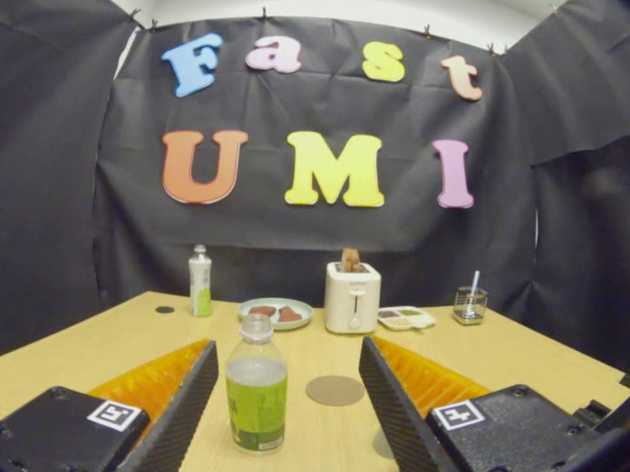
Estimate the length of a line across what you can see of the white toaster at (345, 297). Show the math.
Physical span ≈ 12.6 cm
Opposite edges: (325, 297), (379, 299)
Span in pixels = sqrt((379 - 325)^2 + (299 - 297)^2) = 54 px
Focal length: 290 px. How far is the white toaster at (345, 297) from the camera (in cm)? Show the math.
Distance from the camera = focal length * physical span / span in pixels = 290 * 12.6 / 54 = 67.7 cm
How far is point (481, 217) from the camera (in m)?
0.966
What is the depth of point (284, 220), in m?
0.941
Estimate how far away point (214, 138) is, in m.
0.951
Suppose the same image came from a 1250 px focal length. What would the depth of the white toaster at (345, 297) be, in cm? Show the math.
Distance from the camera = focal length * physical span / span in pixels = 1250 * 12.6 / 54 = 291.7 cm
